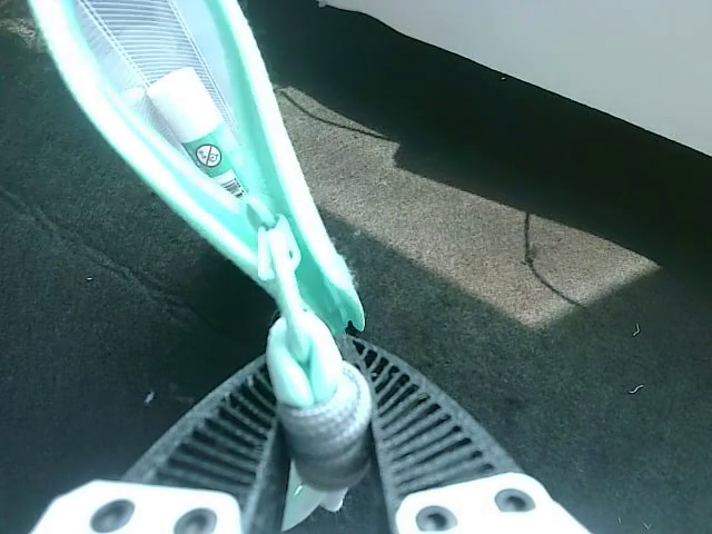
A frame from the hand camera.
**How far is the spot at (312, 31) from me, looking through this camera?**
42.9cm

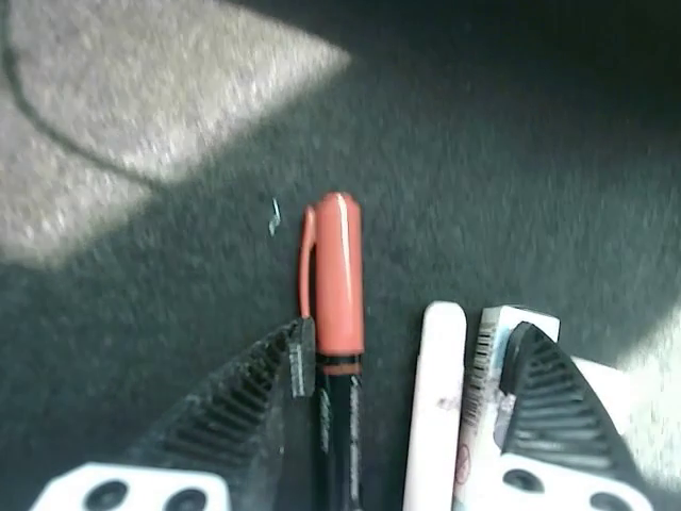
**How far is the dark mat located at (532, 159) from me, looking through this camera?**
15.1cm

